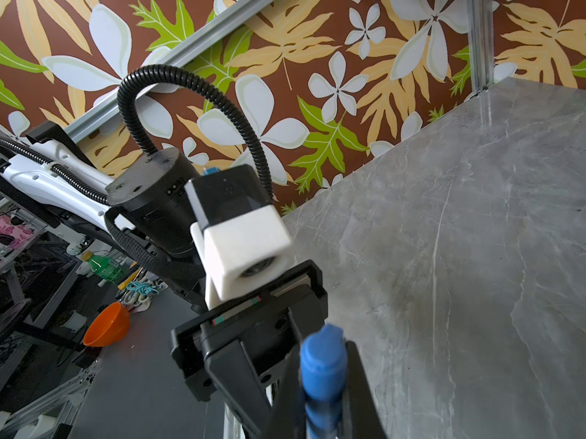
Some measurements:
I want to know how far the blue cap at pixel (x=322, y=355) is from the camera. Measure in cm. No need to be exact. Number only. 7
